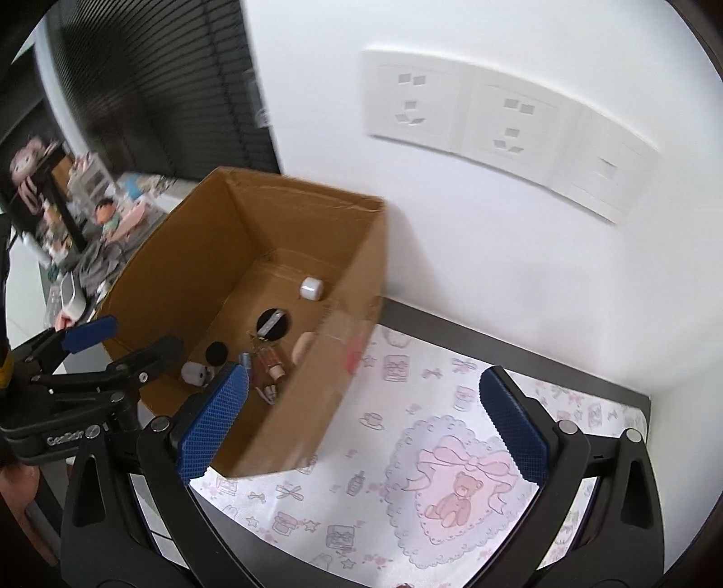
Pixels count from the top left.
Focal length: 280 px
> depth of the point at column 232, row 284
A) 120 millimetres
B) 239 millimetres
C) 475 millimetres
C
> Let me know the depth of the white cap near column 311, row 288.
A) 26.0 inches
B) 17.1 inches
B
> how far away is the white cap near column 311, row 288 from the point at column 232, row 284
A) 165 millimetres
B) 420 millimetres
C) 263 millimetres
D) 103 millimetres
A
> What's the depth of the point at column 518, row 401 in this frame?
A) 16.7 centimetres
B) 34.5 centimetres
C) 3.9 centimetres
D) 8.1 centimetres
D
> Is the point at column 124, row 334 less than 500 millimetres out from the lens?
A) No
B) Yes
B
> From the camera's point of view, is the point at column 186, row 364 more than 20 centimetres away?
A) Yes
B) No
A
